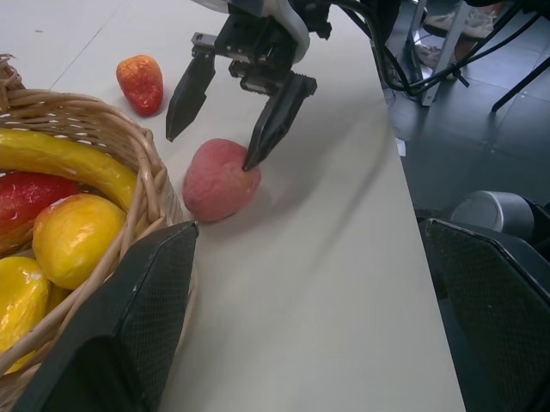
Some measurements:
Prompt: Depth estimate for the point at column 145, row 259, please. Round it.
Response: 7 centimetres.

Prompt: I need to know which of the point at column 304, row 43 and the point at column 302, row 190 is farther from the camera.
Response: The point at column 302, row 190.

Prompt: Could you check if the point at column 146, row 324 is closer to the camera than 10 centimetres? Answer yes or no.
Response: Yes.

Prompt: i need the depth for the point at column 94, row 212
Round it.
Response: 18 centimetres.

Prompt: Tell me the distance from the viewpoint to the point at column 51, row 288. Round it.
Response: 18 centimetres.

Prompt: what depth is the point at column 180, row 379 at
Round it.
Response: 20 centimetres.

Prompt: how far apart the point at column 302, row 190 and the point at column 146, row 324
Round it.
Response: 23 centimetres.

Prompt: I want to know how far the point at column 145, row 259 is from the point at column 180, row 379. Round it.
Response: 16 centimetres.

